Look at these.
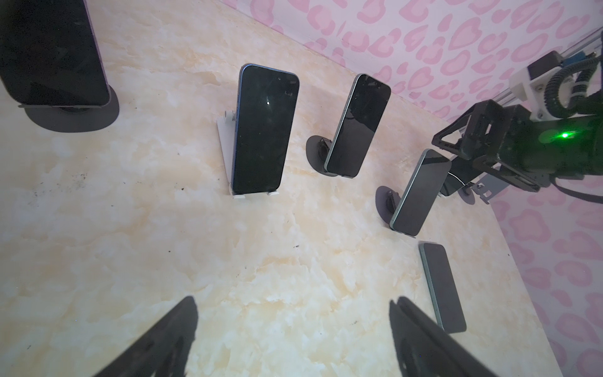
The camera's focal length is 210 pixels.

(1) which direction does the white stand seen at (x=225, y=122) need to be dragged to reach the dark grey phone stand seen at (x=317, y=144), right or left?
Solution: right
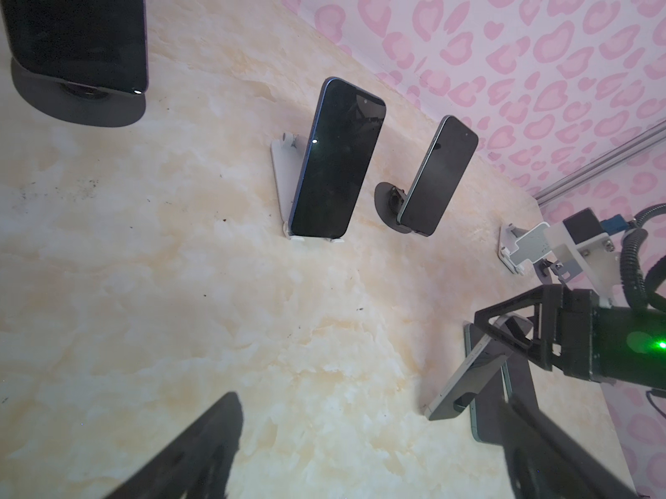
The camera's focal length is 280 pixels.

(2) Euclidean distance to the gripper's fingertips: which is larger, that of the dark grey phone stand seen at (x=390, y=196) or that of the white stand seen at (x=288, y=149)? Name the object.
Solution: the dark grey phone stand
